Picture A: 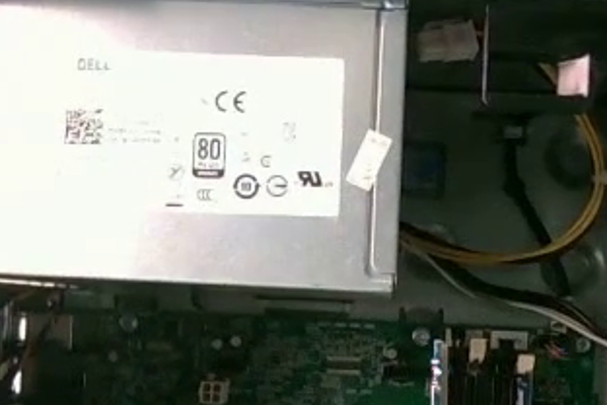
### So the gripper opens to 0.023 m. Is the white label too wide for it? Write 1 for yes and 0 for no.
1

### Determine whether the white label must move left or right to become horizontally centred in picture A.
Right.

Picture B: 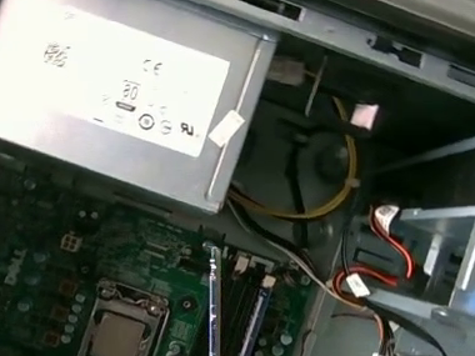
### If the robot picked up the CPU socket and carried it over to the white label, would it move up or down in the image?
Up.

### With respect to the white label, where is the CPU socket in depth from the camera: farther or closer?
Farther.

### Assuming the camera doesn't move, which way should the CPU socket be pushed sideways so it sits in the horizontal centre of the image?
Right.

